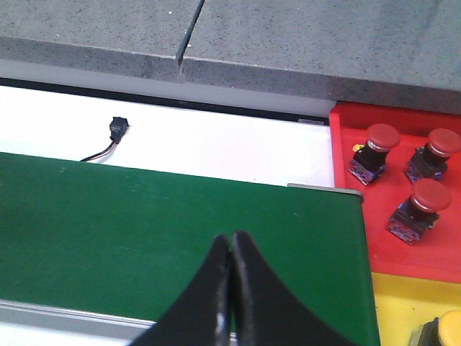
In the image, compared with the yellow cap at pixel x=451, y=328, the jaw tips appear higher.
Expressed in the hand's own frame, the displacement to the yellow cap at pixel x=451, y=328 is 17.1 cm to the right, 14.7 cm down and 12.0 cm forward.
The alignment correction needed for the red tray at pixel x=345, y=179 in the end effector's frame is 14.5 cm to the right and 10.8 cm down.
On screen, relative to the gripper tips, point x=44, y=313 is lower.
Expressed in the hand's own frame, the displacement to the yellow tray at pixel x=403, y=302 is 17.5 cm to the right, 18.9 cm down and 19.7 cm forward.
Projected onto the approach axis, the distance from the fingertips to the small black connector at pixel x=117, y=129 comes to 37.4 cm.
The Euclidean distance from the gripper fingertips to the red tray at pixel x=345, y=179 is 37.2 cm.
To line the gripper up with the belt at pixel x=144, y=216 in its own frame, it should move 8.5 cm to the left and 9.5 cm down.
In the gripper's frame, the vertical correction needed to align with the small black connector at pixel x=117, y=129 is 5.5 cm down.
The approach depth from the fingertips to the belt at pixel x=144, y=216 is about 20.2 cm.
